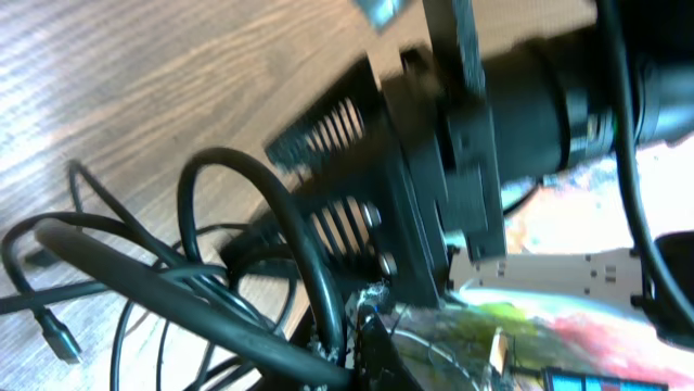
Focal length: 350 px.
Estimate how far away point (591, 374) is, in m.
1.266
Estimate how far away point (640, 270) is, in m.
0.325
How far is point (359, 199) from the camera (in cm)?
10.6
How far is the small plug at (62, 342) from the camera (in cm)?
25.8
